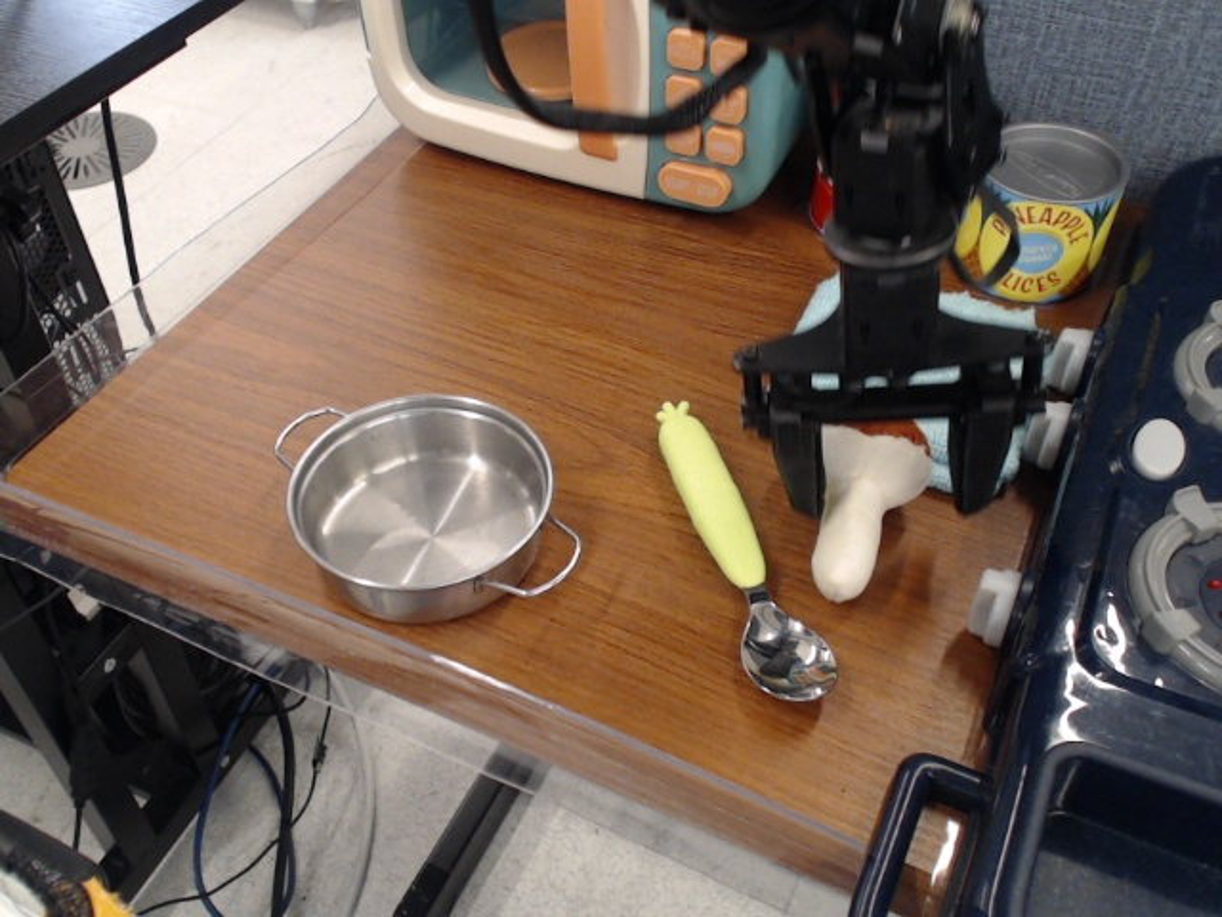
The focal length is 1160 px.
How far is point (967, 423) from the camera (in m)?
0.402
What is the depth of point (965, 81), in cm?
31.8
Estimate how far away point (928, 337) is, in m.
0.375
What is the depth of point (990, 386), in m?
0.391
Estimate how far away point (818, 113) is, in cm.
34.4
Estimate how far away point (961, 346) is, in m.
0.387
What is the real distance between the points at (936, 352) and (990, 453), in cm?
4.5
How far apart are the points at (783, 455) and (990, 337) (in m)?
0.079
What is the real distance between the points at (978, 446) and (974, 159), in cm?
10.2
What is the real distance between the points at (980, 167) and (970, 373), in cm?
8.1
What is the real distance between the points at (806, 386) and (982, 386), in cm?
5.9
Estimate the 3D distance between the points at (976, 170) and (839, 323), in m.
0.077
